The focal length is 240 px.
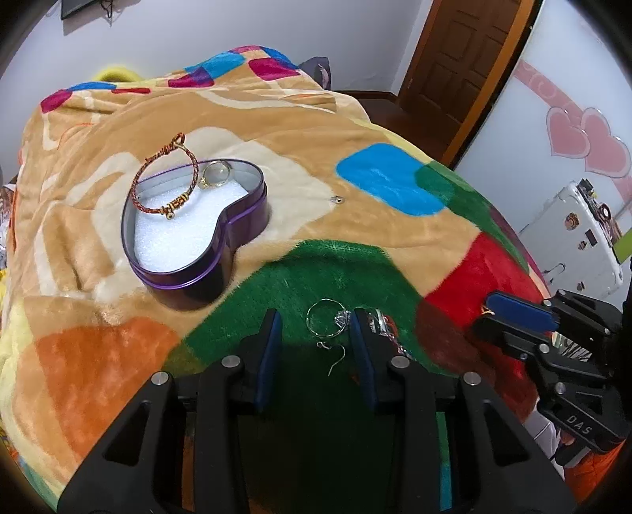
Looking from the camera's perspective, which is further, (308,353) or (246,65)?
(246,65)

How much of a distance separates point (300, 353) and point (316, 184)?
13.5 cm

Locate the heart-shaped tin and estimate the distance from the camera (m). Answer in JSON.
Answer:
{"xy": [197, 237], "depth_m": 0.127}

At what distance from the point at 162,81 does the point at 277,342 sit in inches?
28.66

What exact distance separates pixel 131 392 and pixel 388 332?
140 mm

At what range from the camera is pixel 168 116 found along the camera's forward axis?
0.20 meters

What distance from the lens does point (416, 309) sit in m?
0.14

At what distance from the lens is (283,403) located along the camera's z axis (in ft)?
0.33

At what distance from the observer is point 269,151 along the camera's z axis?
0.691ft

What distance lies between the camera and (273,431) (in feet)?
0.30

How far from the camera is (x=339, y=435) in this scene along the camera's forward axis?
0.09 meters

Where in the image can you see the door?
(461, 59)

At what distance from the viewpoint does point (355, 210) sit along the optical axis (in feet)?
0.59

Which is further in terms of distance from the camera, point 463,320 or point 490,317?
point 463,320

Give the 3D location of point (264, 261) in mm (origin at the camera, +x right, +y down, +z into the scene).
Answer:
(-32, 4, 145)

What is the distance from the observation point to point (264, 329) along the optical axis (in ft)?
0.33

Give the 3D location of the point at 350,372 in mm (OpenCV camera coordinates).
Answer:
(17, 61, 115)

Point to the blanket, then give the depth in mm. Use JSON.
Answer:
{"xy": [336, 273], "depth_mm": 144}

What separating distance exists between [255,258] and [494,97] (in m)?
1.16
